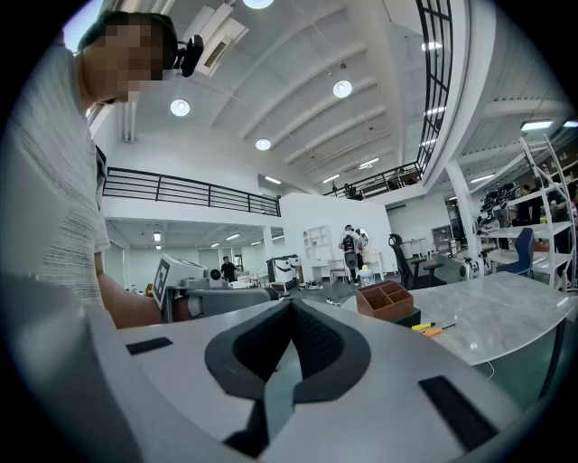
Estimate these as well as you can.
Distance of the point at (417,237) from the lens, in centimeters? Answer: ~397 cm.
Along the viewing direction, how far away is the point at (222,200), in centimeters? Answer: ~393 cm.
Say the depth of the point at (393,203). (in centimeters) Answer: ~427 cm.
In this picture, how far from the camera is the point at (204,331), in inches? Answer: ~2 in.
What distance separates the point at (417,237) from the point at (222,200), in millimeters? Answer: ~6916 mm.
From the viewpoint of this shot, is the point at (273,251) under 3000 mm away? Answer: No.
